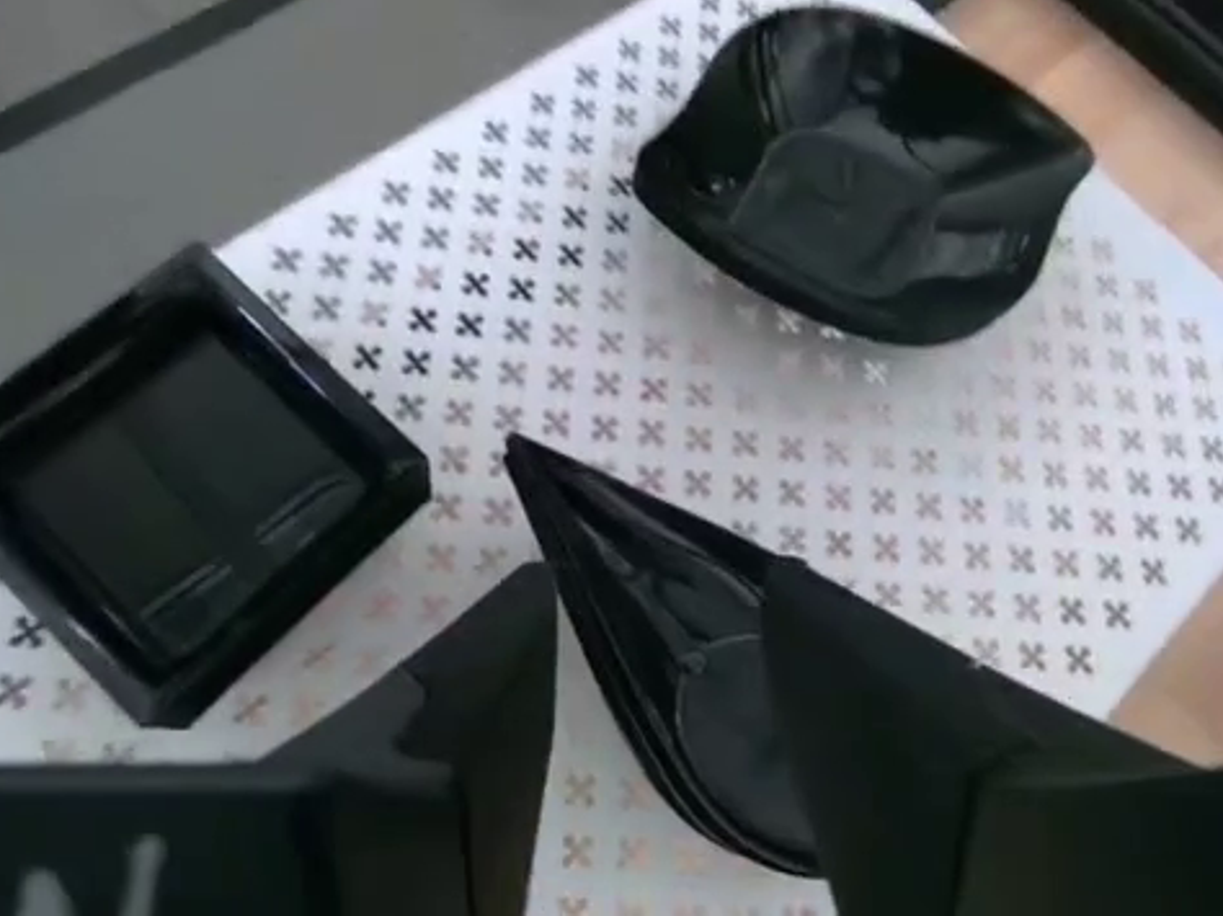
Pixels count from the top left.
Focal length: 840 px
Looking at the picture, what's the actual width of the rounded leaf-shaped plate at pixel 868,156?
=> 8.8 cm
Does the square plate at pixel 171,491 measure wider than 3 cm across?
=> yes
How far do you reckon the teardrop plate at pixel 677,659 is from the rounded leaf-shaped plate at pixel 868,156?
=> 13.0 cm
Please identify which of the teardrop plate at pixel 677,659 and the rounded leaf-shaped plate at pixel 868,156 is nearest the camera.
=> the teardrop plate
